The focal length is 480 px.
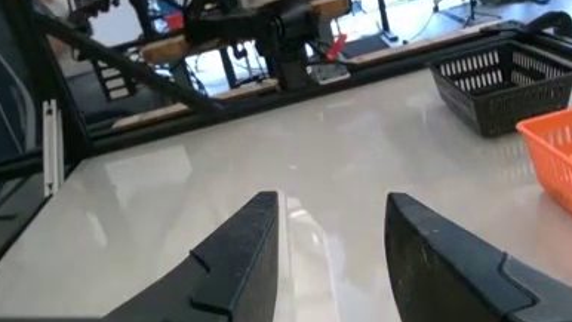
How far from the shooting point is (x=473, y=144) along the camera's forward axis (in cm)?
50.5

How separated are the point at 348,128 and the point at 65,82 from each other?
45.1 centimetres

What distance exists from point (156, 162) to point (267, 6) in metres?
0.288

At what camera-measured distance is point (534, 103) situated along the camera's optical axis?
18.84 inches

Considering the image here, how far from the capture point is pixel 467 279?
6.9cm

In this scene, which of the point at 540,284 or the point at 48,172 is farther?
the point at 48,172

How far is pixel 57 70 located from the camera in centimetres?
74.4

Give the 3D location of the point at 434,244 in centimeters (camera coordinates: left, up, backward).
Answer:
(-2.5, -1.4, -8.0)

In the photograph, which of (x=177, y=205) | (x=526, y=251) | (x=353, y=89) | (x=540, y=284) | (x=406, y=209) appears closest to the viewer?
(x=540, y=284)

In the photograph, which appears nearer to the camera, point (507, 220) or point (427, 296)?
point (427, 296)

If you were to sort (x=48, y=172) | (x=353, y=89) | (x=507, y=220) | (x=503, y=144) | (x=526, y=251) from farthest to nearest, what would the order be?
1. (x=353, y=89)
2. (x=48, y=172)
3. (x=503, y=144)
4. (x=507, y=220)
5. (x=526, y=251)

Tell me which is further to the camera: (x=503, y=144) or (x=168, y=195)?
(x=168, y=195)

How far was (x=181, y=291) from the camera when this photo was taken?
0.215 feet

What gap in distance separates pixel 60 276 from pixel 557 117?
48.7 centimetres

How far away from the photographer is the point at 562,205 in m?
0.365

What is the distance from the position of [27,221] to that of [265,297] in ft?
2.142

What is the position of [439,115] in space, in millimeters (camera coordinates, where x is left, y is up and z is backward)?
(-193, 58, -601)

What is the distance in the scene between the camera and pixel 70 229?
600mm

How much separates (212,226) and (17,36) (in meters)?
0.457

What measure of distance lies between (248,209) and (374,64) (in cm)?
77.0

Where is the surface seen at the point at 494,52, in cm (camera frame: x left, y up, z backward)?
(-27.8, 14.5, -63.2)

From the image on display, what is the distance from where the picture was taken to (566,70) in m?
0.488

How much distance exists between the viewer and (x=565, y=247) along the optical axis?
32.2cm
